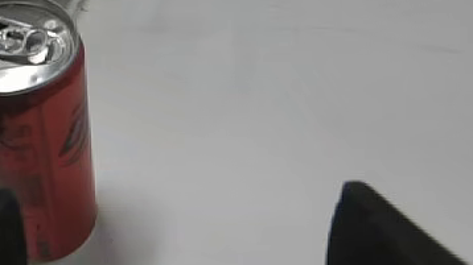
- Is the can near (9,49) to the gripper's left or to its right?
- It's left for the can near (9,49).
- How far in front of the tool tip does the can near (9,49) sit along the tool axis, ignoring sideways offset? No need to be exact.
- 13 cm forward.
